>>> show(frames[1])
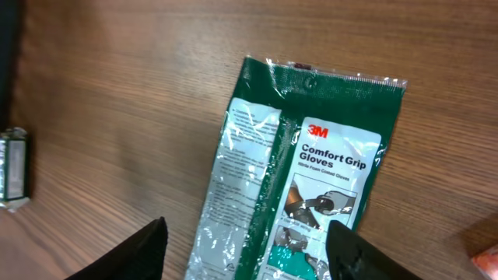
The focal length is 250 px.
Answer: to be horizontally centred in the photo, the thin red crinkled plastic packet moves left.
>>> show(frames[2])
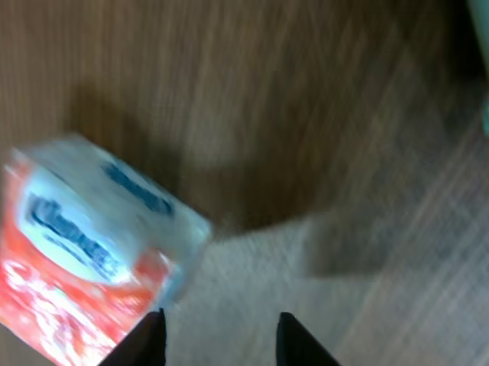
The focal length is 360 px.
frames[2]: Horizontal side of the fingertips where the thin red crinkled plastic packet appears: left
